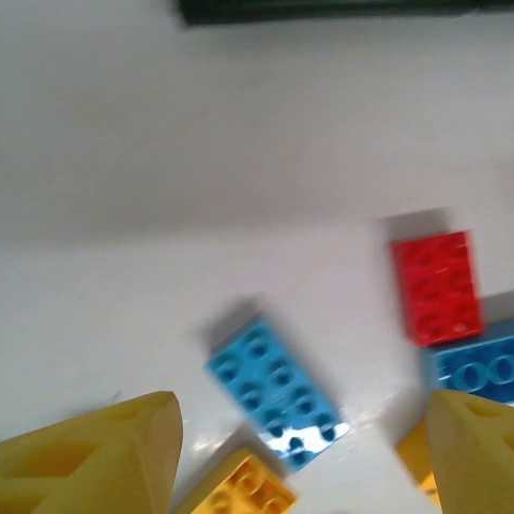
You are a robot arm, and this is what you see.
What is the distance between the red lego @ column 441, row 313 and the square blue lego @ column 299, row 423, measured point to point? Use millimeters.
79 mm
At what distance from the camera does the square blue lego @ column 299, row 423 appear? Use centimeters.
18.2 cm
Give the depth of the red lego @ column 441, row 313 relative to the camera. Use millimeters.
186 mm
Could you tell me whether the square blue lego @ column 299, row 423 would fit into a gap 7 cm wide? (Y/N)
Y
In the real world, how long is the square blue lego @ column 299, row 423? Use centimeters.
6.3 cm
